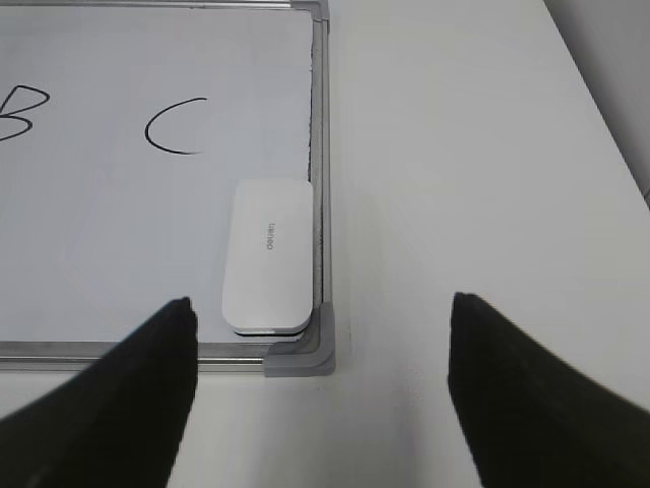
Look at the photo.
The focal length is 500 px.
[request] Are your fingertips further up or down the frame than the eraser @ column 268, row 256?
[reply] Down.
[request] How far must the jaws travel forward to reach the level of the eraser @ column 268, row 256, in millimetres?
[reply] 217mm.
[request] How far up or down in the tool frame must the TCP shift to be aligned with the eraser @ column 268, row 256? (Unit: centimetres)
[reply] Down 9.5cm.
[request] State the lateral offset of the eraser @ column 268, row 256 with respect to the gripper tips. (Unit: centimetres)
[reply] Left 3.5cm.
